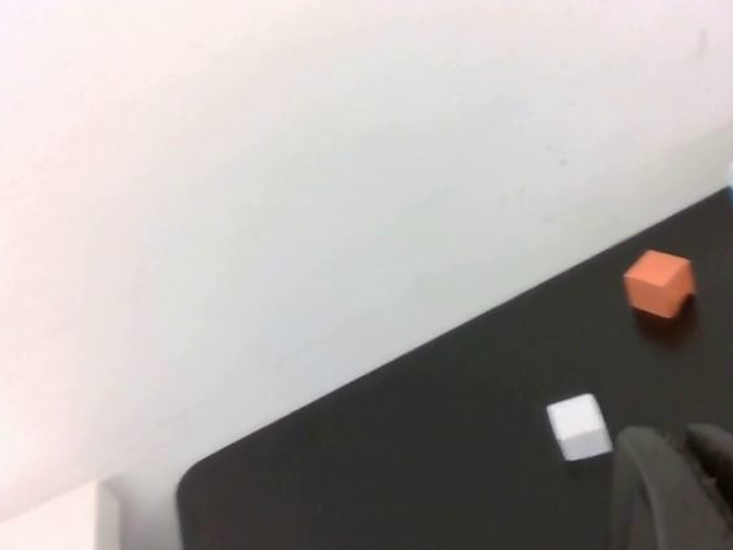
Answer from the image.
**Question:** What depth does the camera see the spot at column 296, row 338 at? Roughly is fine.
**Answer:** 685 millimeters or so.

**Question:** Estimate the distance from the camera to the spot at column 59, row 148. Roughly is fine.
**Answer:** Close to 545 millimeters.

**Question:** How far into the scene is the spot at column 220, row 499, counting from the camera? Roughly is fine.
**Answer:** 667 millimeters or so.

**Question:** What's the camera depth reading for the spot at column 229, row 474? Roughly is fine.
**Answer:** Roughly 688 millimeters.

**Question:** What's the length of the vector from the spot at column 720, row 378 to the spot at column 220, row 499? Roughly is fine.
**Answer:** They're about 411 millimeters apart.

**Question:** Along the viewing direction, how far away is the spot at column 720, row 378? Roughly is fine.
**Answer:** Maybe 581 millimeters.

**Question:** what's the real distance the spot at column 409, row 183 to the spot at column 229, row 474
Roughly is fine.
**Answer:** Best guess: 297 millimeters.

